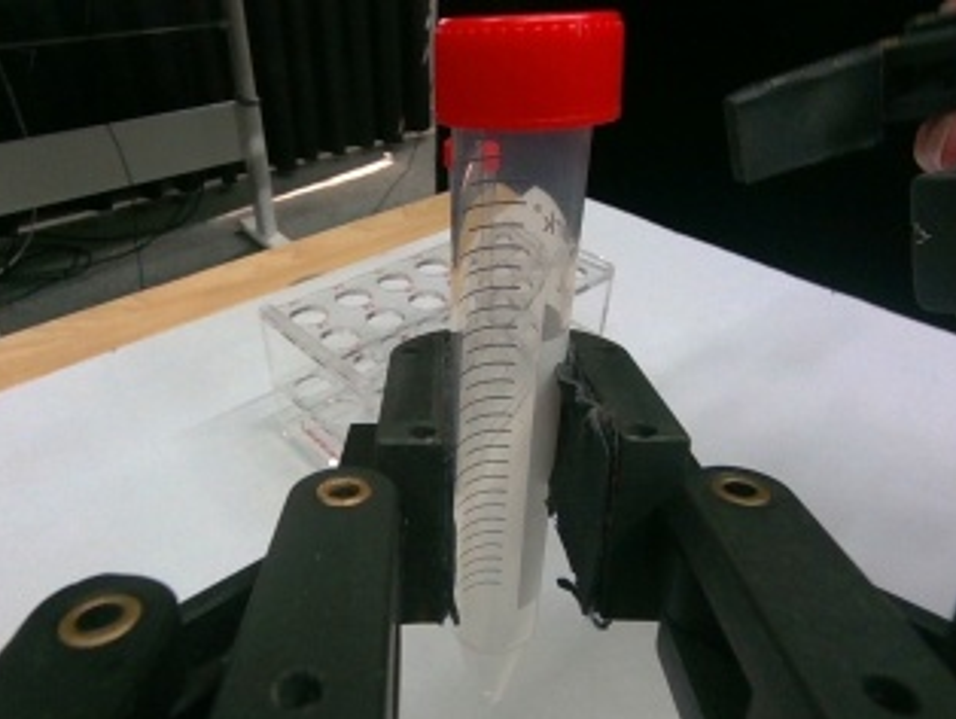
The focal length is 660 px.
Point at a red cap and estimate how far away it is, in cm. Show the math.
Pixel: (528, 68)
Edge pixels: (436, 71), (619, 71)
Size in the image = 619 - 436 = 183 px
Physical size: about 1.8 cm
Distance from the camera = focal length * physical size / size in the image = 660 * 1.8 / 183 = 6.5 cm
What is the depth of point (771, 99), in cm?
18.1
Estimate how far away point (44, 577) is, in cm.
26.4
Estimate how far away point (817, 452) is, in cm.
32.8
